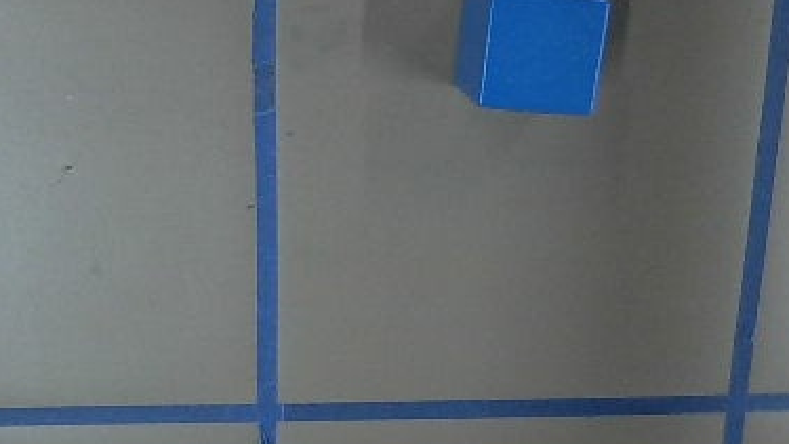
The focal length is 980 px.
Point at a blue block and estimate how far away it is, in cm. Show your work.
Position in the image: (533, 38)
Edges: (458, 41), (601, 57)
Span in pixels = √((601 - 458)² + (57 - 41)²) = 144 px
Real span ≈ 6.1 cm
Distance from the camera = focal length × real span / span in pixels = 980 × 6.1 / 144 = 41.5 cm
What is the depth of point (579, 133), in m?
0.462
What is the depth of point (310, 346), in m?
0.486
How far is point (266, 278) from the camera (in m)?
0.477
